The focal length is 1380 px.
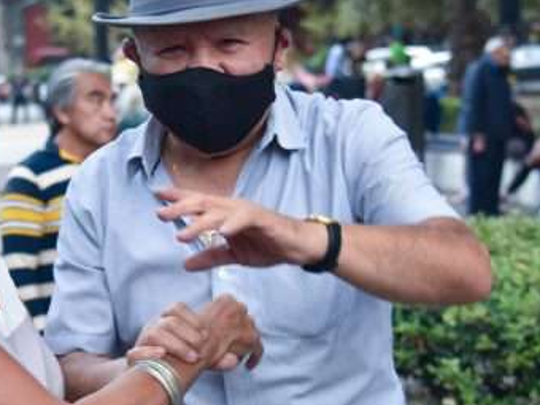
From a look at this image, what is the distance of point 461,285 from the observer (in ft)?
7.86

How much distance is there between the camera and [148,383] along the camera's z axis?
86.0 inches

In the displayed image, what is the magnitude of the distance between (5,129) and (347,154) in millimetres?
34702

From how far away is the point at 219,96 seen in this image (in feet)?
8.47

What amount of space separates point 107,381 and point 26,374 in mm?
492

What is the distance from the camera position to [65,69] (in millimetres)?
5673

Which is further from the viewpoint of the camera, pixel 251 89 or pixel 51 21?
pixel 51 21

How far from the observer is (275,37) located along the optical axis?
8.96ft

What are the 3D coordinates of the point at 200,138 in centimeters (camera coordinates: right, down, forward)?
(-13, -12, 263)

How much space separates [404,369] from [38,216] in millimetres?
1467

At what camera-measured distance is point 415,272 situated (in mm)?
2343

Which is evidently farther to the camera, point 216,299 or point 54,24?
point 54,24

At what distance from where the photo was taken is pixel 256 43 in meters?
2.65

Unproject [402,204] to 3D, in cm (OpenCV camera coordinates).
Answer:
(24, 0, 252)

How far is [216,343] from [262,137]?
1.77 feet

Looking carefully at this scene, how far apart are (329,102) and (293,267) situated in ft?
1.22

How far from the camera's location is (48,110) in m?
5.53

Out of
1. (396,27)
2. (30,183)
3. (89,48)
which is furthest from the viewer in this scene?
(89,48)

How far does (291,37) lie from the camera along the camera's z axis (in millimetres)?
2841

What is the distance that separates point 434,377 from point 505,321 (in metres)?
0.38

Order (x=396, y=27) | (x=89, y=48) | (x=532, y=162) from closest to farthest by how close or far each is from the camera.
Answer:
(x=532, y=162), (x=396, y=27), (x=89, y=48)

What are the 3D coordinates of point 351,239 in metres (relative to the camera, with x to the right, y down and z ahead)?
(0.13, 0.06, 2.28)

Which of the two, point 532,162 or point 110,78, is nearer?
point 110,78
